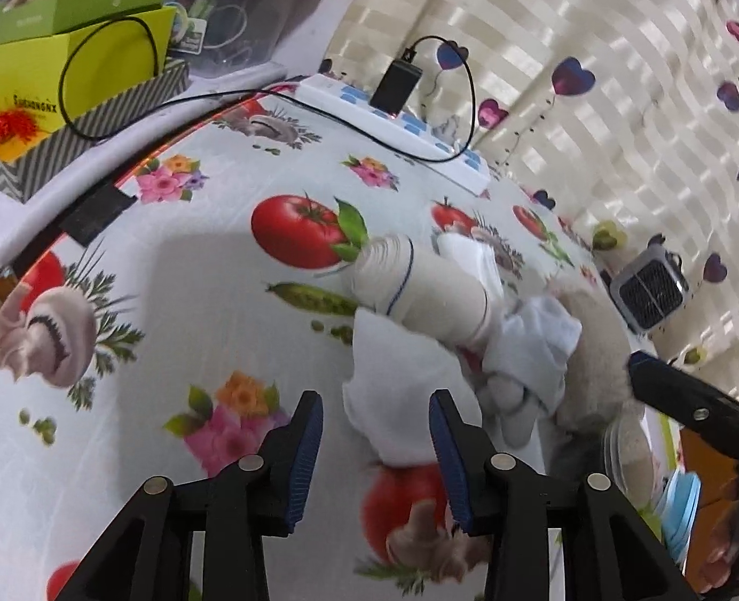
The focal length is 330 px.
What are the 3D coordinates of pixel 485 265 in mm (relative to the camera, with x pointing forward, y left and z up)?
(247, -91, 28)

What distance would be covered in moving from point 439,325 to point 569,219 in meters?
0.490

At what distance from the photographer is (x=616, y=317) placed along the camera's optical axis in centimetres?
22.3

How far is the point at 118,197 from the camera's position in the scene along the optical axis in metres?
0.161

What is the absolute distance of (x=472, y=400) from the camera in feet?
0.467

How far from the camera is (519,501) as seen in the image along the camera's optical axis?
5.9 centimetres

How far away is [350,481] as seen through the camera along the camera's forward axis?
136 mm

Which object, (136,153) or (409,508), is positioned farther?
(136,153)

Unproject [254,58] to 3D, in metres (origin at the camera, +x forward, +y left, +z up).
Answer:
(0.362, 0.166, 0.354)

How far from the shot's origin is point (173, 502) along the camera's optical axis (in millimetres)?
59

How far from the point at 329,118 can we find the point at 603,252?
54.3 centimetres

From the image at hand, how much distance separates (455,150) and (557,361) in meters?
0.302

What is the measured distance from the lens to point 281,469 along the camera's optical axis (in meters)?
0.075

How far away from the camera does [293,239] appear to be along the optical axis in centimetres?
20.5

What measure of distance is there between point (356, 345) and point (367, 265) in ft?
0.141

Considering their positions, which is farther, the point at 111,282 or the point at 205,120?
the point at 205,120

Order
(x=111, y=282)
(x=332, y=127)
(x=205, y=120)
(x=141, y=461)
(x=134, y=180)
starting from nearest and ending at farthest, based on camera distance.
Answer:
(x=141, y=461)
(x=111, y=282)
(x=134, y=180)
(x=205, y=120)
(x=332, y=127)
